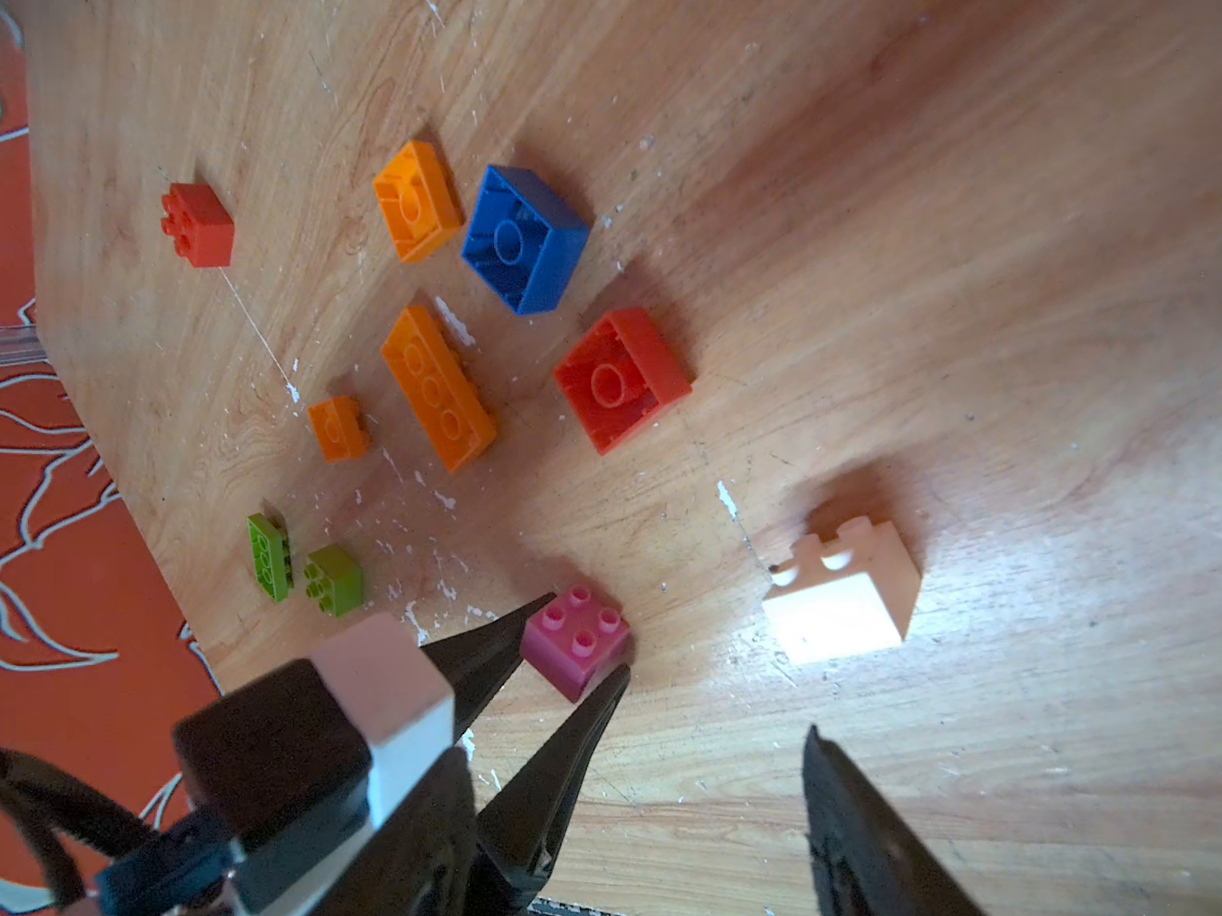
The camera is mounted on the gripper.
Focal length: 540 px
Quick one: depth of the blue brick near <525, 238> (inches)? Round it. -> About 7 in
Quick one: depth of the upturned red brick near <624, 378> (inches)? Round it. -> About 7 in
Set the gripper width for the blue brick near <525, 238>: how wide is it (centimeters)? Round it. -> About 4 cm
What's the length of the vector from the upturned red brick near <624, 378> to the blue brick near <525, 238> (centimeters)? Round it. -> About 5 cm
